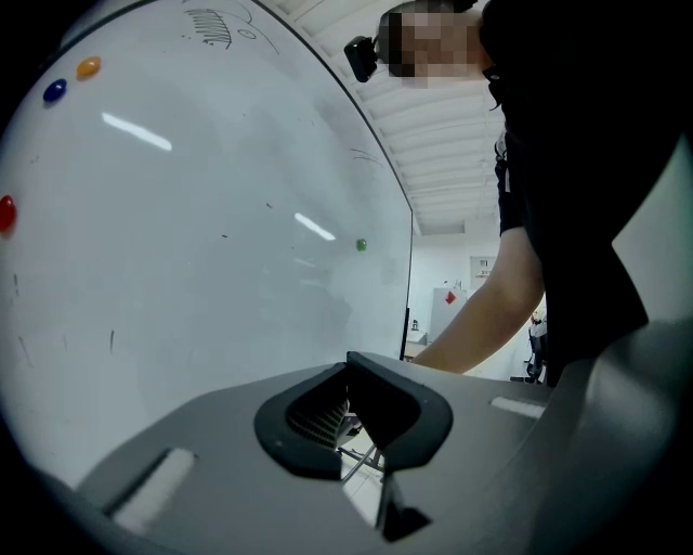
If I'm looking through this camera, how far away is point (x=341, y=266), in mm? 335mm.
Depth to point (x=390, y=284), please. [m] I'd say 0.598m.
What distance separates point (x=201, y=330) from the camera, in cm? I'd estimate 13.1cm.
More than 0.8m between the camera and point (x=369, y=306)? no
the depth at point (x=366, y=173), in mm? 422mm or so.
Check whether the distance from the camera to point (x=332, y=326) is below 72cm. yes
